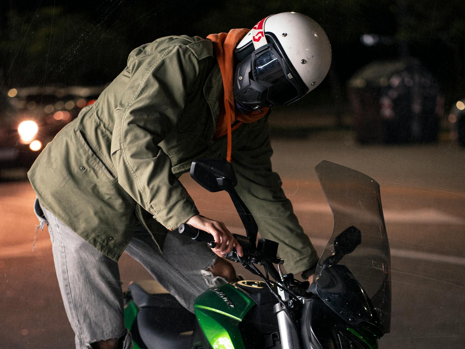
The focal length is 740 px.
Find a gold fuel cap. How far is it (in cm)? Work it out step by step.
Position in the image: (251, 284)
Opposite edges: (236, 282), (265, 285)
Span in the image = √((265 − 236)² + (285 − 282)²) = 29 px
Actual span ≈ 8.6 cm
Depth = focal length × actual span ÷ span in the image = 740 × 8.6 ÷ 29 = 219.4 cm
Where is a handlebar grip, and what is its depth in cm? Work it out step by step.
Position in the image: (197, 234)
Opposite edges: (179, 226), (215, 243)
Span in the image = √((215 − 179)² + (243 − 226)²) = 40 px
Actual span ≈ 10.4 cm
Depth = focal length × actual span ÷ span in the image = 740 × 10.4 ÷ 40 = 192.4 cm
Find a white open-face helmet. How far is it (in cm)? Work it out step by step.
Position in the image: (280, 60)
Opposite edges: (236, 101), (319, 26)
Span in the image = √((319 − 236)² + (101 − 26)²) = 112 px
Actual span ≈ 32.4 cm
Depth = focal length × actual span ÷ span in the image = 740 × 32.4 ÷ 112 = 214.1 cm
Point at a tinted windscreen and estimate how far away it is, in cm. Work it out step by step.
Position in the image: (355, 249)
Opposite edges: (343, 166), (364, 320)
Span in the image = √((364 − 343)² + (320 − 166)²) = 155 px
Actual span ≈ 41.2 cm
Depth = focal length × actual span ÷ span in the image = 740 × 41.2 ÷ 155 = 196.7 cm
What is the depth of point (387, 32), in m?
2.333
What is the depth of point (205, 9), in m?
2.521
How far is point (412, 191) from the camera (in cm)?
238.3
